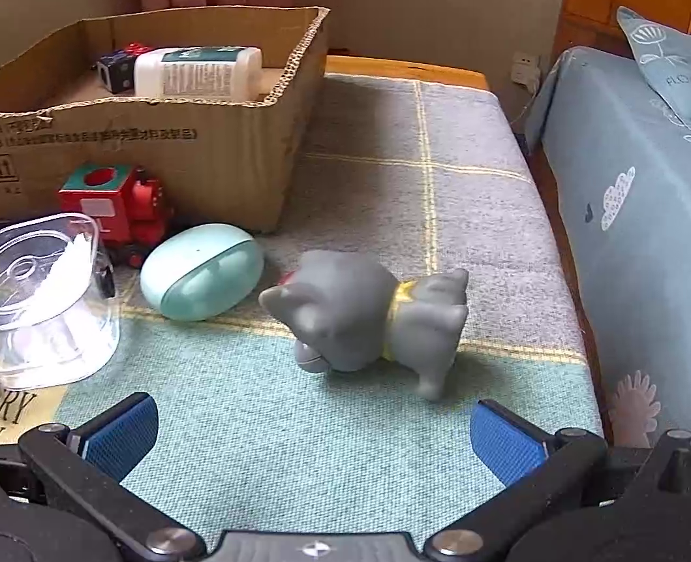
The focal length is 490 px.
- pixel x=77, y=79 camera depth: 39.9 centimetres
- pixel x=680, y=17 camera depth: 92.8 centimetres
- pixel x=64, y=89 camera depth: 38.2 centimetres
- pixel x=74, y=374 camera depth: 18.5 centimetres
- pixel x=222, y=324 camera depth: 21.5 centimetres
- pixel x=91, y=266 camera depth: 18.2 centimetres
